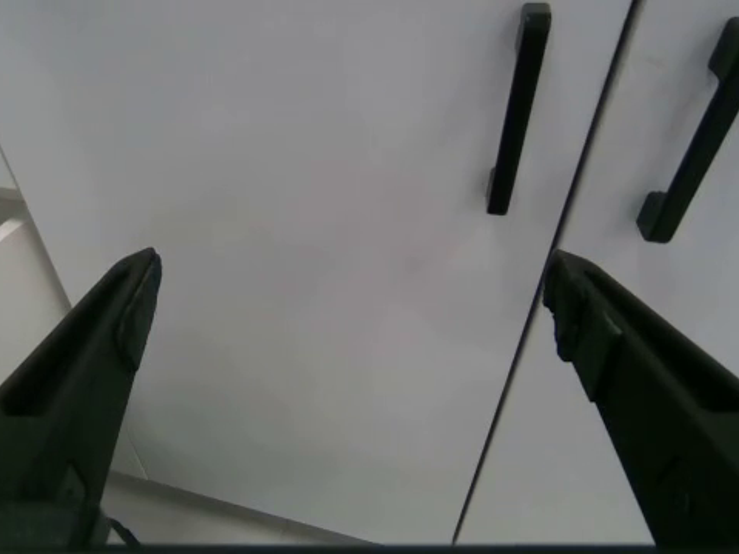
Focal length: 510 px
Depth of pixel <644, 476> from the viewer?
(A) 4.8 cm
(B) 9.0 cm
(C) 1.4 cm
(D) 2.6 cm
(B) 9.0 cm

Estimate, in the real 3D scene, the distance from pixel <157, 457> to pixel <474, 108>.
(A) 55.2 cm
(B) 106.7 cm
(A) 55.2 cm

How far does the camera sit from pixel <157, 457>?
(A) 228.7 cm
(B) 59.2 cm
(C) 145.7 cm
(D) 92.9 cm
(B) 59.2 cm

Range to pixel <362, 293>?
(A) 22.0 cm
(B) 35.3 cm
(B) 35.3 cm

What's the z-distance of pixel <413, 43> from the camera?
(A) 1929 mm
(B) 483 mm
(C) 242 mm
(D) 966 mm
(C) 242 mm

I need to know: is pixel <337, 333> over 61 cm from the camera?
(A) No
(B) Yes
(A) No

